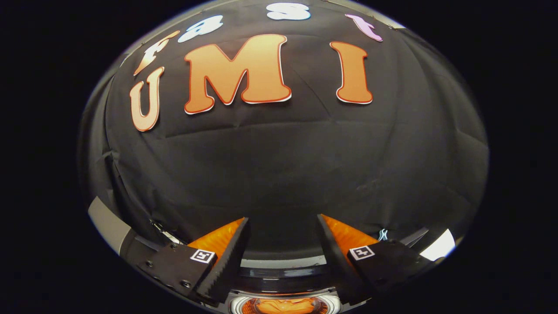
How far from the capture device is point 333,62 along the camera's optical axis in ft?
1.133

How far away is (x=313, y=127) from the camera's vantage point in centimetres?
43.6

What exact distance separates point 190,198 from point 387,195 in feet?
3.325

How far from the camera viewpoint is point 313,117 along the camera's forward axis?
0.423 metres

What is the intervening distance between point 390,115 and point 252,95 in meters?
0.535

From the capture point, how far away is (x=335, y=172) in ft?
1.682

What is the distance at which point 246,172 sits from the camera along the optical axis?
1.607ft

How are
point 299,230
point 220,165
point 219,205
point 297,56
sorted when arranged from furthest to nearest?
point 299,230 > point 219,205 > point 220,165 > point 297,56

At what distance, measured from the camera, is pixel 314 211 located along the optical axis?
590 mm

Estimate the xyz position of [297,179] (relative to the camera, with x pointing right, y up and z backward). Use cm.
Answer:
(5.1, -7.1, -51.1)

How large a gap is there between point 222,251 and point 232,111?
16.74 inches

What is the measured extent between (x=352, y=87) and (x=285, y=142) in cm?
32.8

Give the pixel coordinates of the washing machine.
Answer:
(283, 272)

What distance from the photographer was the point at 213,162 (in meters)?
0.470

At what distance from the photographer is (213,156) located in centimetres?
45.9

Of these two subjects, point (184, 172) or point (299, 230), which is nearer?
point (184, 172)

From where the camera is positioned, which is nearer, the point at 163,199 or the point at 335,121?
the point at 335,121

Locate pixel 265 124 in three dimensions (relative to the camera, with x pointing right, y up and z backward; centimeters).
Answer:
(-5.4, 13.3, -42.2)
